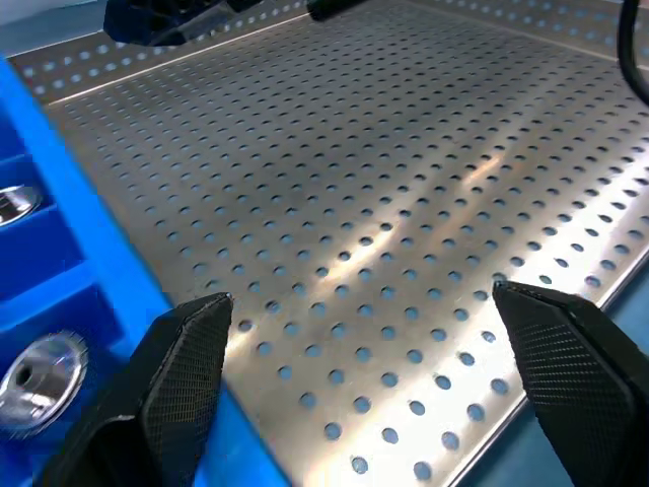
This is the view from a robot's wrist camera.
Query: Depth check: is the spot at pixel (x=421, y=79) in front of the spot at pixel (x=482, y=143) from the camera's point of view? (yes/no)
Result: no
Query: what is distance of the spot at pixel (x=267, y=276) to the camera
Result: 229 mm
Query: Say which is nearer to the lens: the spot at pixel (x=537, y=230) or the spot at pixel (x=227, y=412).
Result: the spot at pixel (x=227, y=412)
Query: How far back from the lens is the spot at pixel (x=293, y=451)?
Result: 167 mm
